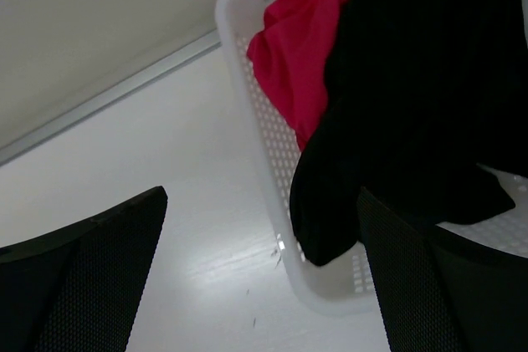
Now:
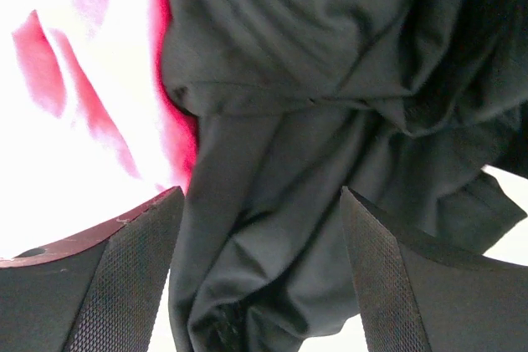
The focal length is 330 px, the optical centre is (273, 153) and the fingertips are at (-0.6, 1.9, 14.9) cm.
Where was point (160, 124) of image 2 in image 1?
[315, 92]
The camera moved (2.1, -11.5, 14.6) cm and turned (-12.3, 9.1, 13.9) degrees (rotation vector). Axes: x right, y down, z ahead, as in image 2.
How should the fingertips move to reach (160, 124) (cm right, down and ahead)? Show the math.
Match in image 1: (315, 92)
Lens distortion: small
Without the rotation = (315, 92) rotated by (12.3, -9.1, -13.9) degrees = (238, 13)
Disparity in y = 13 − 124 = -111 px
Pixels from centre = 13 − 153 = -140 px
Depth = (focal length × move down − pixels from centre × move ahead) ÷ disparity = (330 × (-11.5) − (-140) × 14.6) ÷ (-111) = (-3795 − (-2044)) ÷ (-111) = -1751 ÷ (-111) = 15.8 cm
Right of the camera = (x − centre x) × depth ÷ focal length = (160 − 273) × 15.8 ÷ 330 = -5.4 cm
Down from the camera = (y − centre y) × depth ÷ focal length = (124 − 153) × 15.8 ÷ 330 = -1.4 cm
From the fingertips = (right, down, depth) − fingertips = (-5.4, -1.4, 15.8) − (-0.6, 1.9, 14.9) = (-4.8, -3.3, 0.9) cm
Would closing now pinch that exact spot? no
